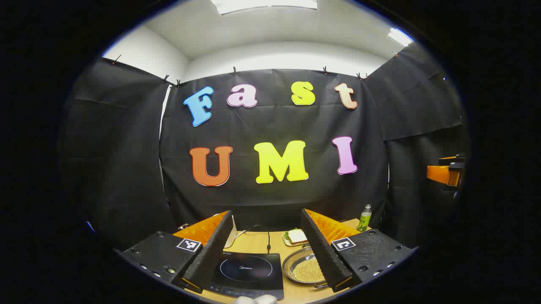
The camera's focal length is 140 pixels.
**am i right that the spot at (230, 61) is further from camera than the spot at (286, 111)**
yes

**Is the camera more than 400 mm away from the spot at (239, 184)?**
yes

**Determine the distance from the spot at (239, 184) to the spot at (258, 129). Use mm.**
398

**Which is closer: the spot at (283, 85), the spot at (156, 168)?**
spot at (156, 168)

